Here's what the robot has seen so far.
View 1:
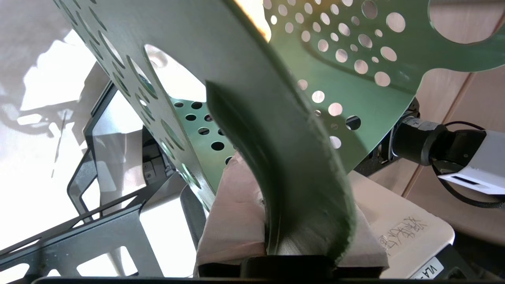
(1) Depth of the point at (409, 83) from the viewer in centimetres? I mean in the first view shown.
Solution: 20.9 cm.
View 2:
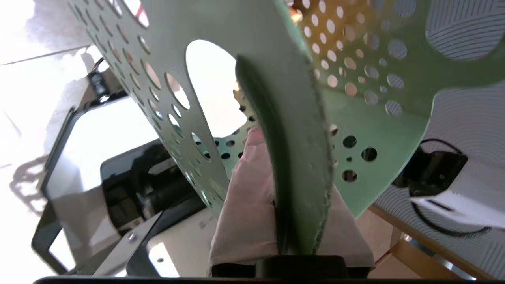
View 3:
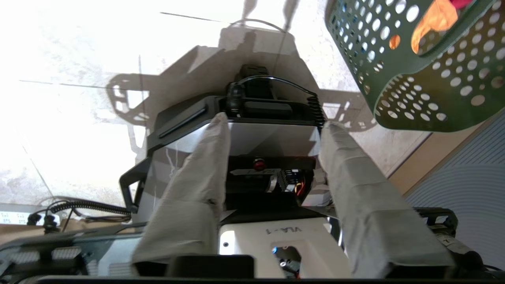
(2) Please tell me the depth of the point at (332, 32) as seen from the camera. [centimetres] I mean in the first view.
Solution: 23.3 cm.
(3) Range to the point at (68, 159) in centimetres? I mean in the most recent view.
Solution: 78.7 cm.
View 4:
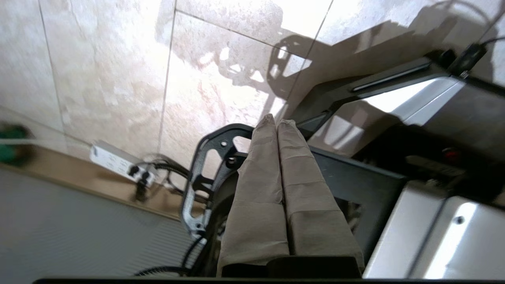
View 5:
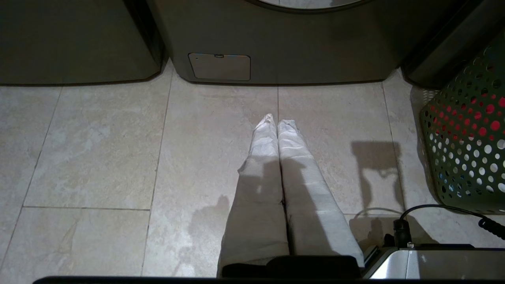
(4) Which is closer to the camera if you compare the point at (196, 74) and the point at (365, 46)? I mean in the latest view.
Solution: The point at (365, 46).
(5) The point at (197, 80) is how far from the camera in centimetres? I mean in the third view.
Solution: 68.0 cm.
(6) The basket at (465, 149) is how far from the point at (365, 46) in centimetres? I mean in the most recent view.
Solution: 34.4 cm.
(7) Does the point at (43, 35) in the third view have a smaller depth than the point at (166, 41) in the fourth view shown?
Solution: Yes.
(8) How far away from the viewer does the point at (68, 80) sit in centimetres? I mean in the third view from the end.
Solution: 63.7 cm.
